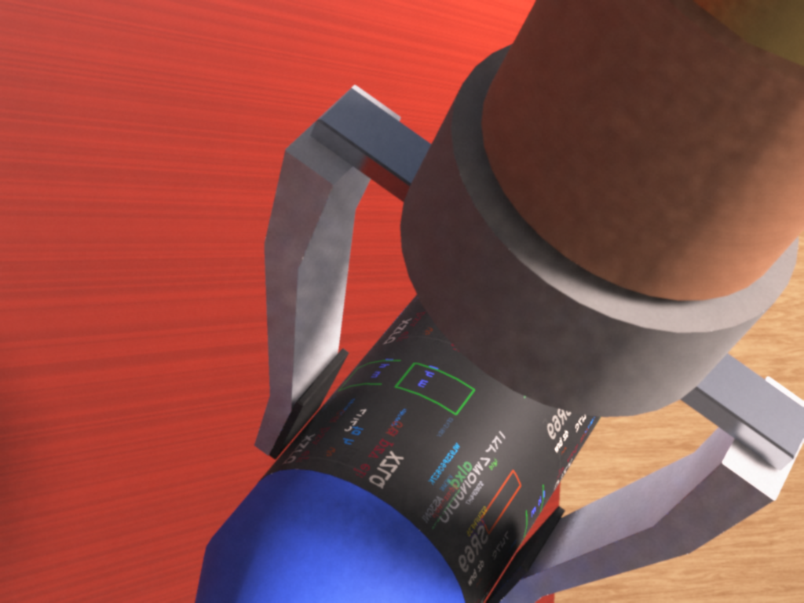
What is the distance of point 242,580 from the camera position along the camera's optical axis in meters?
0.33

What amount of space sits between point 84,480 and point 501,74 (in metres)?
0.43

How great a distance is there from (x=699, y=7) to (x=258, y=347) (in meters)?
0.55

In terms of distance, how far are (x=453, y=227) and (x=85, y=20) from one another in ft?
1.32

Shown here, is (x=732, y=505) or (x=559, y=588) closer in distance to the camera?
(x=732, y=505)

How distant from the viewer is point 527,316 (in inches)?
9.73

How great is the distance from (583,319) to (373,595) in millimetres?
110

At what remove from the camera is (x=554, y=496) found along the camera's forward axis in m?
1.05

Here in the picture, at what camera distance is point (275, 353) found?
33.7 centimetres

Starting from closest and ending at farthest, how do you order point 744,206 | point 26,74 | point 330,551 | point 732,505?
1. point 744,206
2. point 732,505
3. point 330,551
4. point 26,74

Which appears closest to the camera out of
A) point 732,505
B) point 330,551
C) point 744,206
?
point 744,206

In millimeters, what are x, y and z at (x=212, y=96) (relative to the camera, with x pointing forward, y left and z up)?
(684, 95, 102)

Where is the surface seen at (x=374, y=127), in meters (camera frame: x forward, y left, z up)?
(0.291, 0.006, 0.037)

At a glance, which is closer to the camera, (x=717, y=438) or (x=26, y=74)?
(x=717, y=438)

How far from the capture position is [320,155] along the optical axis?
0.951 feet

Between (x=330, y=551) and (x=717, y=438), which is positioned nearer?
(x=717, y=438)

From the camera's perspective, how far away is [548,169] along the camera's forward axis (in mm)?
233

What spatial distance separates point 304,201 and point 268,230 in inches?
0.66

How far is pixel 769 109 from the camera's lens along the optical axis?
0.673 feet

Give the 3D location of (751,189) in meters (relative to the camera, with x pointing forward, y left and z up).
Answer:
(0.219, -0.056, 0.018)

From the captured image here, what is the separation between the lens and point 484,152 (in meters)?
0.25

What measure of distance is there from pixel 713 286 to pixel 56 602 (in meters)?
0.46

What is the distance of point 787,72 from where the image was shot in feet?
0.66
